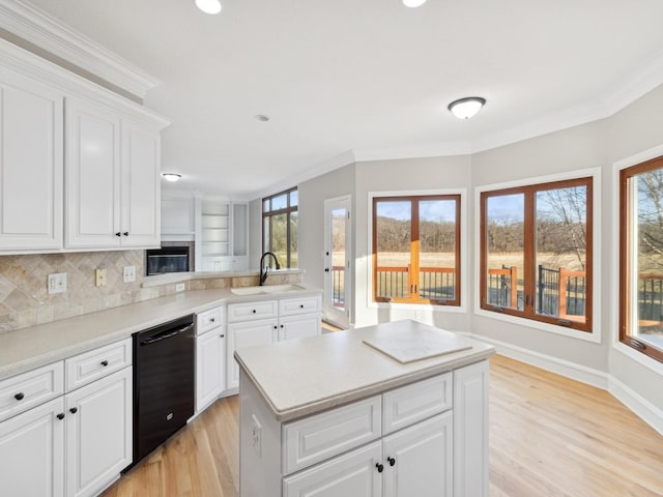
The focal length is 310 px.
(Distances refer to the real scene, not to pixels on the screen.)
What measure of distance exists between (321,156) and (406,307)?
2.66 metres

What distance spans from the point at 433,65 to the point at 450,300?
3002mm

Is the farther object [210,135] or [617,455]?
[210,135]

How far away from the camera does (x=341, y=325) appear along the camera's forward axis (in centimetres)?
491

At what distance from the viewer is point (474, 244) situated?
4.09 meters

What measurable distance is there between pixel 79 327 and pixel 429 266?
3.84 meters

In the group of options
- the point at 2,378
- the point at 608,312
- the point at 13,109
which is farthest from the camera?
the point at 608,312

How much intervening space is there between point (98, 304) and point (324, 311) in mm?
3615

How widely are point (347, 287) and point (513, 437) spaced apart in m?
2.86

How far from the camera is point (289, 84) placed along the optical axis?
8.54 ft

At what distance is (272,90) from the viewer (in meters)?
2.71

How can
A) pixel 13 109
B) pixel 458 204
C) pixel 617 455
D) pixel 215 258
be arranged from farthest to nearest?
pixel 215 258 → pixel 458 204 → pixel 617 455 → pixel 13 109

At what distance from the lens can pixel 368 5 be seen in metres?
1.74

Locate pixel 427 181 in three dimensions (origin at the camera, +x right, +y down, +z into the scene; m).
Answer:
(1.34, -0.93, 4.28)

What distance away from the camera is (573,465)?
1.97m

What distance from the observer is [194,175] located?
609cm

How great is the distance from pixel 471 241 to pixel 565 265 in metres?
1.06

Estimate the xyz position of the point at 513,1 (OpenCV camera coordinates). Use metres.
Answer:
(1.02, -1.38, 1.71)

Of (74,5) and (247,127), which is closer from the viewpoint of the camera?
(74,5)

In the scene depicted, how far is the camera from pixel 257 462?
1.19 meters

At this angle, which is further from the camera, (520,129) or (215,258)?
(215,258)

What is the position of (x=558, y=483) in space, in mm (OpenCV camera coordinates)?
(1355, 1398, 1824)

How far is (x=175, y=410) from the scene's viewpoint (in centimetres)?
216
